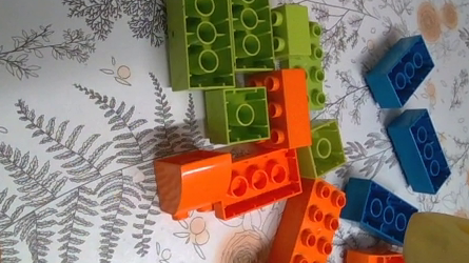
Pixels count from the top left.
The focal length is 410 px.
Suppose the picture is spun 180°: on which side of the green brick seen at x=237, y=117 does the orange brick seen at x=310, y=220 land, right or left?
left
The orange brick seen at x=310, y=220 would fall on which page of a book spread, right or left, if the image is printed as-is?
right
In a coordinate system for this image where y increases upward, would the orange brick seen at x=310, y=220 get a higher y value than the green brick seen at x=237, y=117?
no
